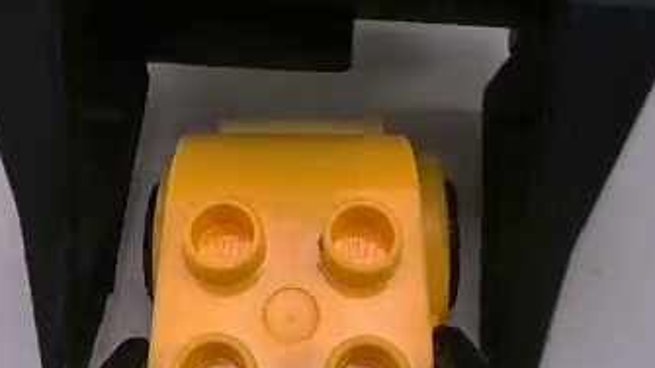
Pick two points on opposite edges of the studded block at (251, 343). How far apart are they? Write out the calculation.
Actual size ≈ 3.2 cm
Edges: (150, 341), (430, 347)
Size in the image = √((430 - 150)² + (347 - 341)²) = 280 px
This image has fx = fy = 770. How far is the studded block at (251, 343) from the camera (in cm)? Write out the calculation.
Distance = focal length × actual size / size in the image = 770 × 3.2 / 280 = 8.8 cm
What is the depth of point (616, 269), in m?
0.168
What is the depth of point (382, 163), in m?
0.098
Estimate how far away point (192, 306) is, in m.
0.088
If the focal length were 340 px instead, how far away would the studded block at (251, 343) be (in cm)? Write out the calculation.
Distance = focal length × actual size / size in the image = 340 × 3.2 / 280 = 3.9 cm
